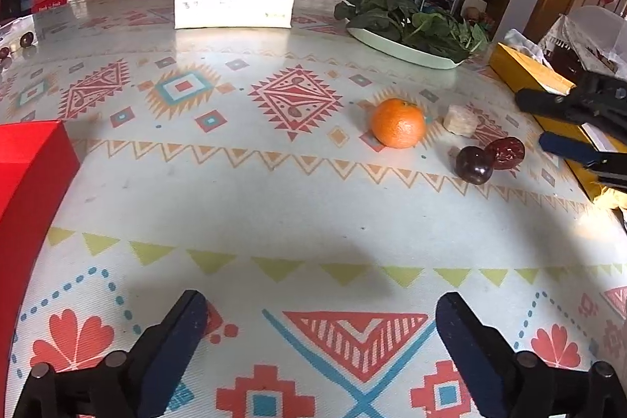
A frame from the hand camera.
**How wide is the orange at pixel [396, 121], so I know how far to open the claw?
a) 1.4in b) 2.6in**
a

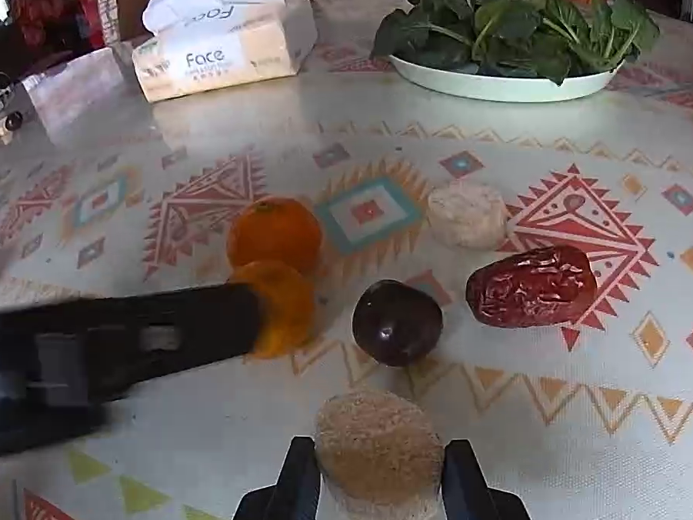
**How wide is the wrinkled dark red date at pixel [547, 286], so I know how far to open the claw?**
0.9in

